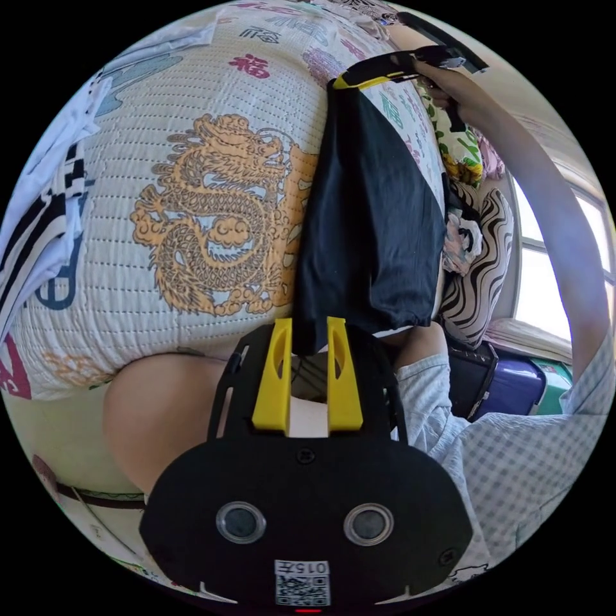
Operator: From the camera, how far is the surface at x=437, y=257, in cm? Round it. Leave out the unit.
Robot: 46
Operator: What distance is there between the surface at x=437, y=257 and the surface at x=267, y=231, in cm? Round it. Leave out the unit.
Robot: 55
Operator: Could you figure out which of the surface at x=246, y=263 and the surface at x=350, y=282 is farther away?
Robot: surface at x=350, y=282
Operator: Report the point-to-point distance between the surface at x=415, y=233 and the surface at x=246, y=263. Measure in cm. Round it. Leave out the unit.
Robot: 36
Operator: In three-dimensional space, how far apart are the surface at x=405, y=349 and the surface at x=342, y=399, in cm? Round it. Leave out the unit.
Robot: 66
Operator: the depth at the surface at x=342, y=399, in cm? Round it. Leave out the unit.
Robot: 7
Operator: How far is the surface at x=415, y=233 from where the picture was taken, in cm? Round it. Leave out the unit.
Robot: 32
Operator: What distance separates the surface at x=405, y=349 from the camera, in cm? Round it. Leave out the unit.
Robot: 62
